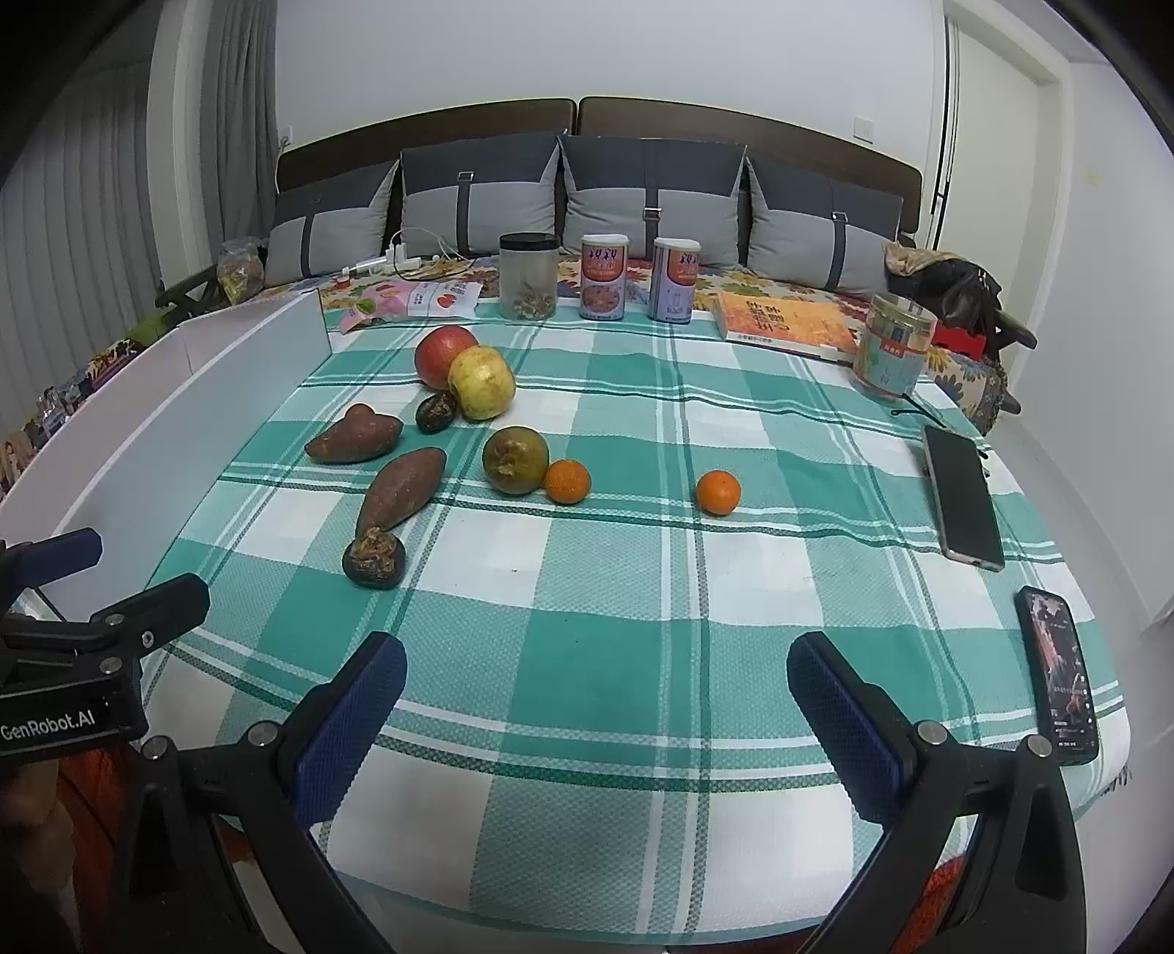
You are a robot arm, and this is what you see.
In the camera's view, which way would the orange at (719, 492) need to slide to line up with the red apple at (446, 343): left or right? left
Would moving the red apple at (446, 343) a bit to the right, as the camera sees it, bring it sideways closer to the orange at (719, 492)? yes
